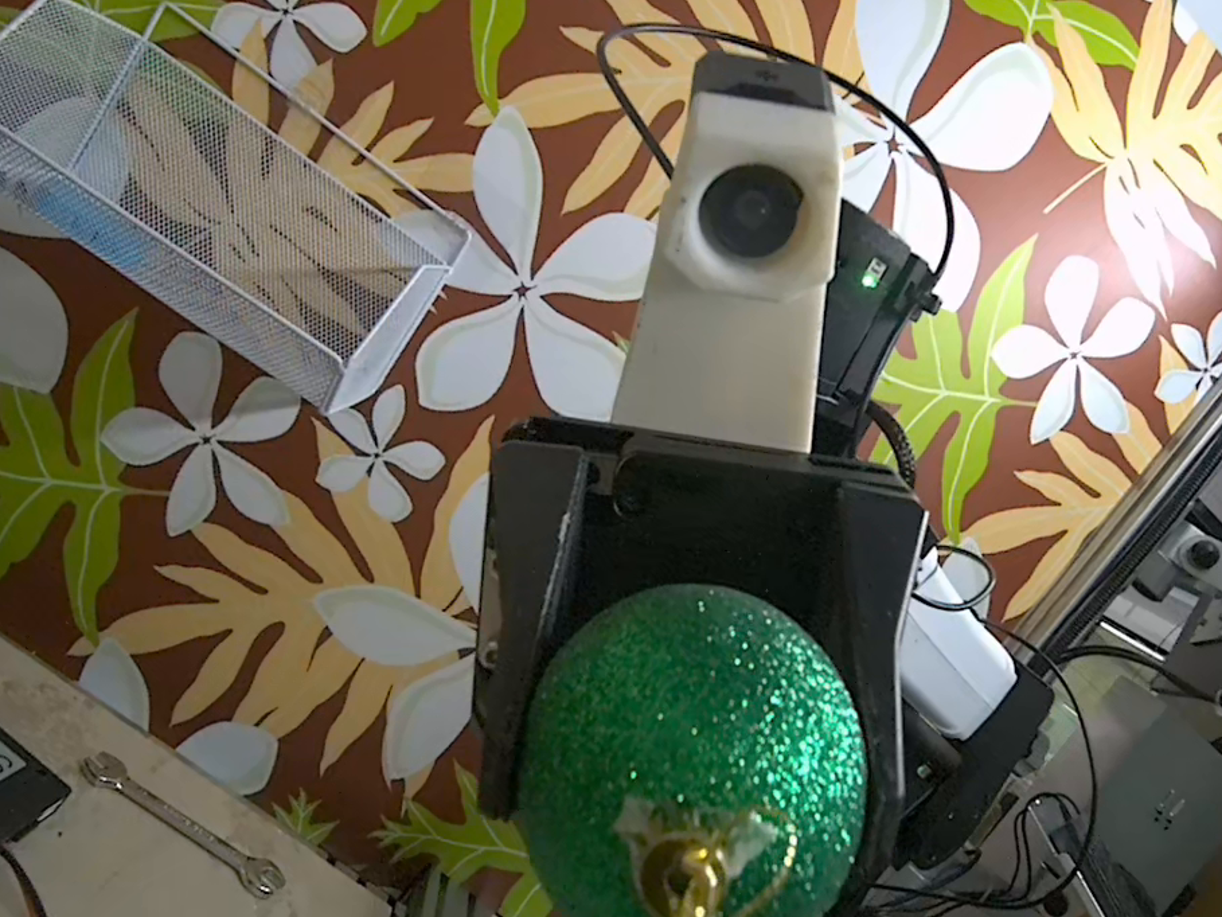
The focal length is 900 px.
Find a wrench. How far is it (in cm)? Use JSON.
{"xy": [105, 769], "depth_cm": 60.6}
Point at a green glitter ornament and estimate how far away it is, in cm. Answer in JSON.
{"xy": [697, 724], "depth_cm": 12.8}
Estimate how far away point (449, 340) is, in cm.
71.5
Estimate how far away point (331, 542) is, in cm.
73.1
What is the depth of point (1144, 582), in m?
0.802
